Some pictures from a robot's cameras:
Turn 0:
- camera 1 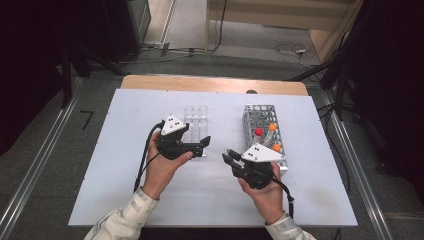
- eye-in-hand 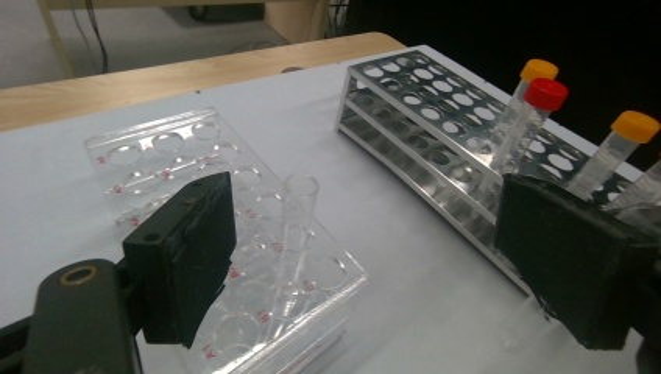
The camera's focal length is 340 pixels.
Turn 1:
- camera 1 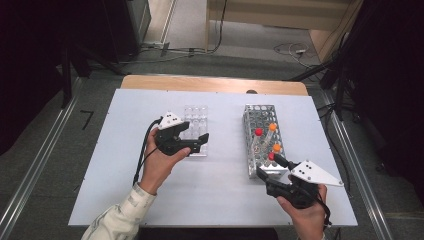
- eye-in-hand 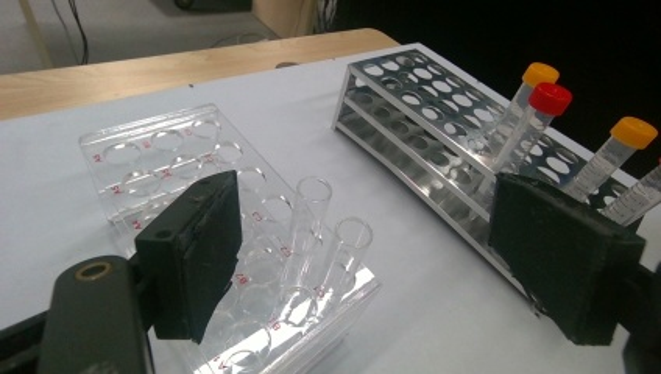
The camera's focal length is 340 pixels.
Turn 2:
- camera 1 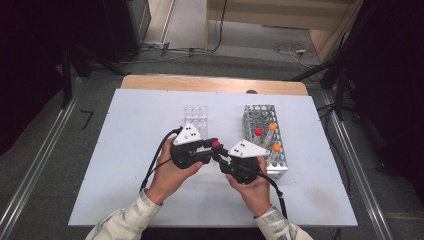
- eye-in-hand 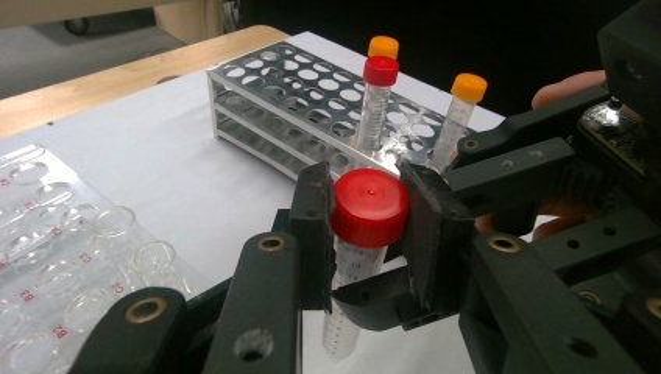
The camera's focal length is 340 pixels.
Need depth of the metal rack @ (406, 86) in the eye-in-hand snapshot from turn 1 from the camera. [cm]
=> 29.4 centimetres
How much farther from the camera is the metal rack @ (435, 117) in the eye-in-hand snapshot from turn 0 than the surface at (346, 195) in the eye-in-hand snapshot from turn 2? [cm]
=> 18.3 centimetres
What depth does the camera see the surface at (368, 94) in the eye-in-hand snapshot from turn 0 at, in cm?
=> 32.3 centimetres
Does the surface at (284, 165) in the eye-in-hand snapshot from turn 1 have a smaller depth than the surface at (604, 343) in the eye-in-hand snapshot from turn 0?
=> Nope
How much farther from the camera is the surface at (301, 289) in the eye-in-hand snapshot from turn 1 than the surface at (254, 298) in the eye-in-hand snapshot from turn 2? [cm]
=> 9.3 centimetres
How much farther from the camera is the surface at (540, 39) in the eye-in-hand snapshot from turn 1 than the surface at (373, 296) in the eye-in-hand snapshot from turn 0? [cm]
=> 67.1 centimetres
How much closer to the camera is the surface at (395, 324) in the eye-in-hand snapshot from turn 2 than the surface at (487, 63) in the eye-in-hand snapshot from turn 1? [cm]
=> 93.4 centimetres
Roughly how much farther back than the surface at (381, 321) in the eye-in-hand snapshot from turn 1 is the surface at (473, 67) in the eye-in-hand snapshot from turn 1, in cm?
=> 86.2 centimetres
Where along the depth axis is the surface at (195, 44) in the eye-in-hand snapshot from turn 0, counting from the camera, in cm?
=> 185.5 centimetres
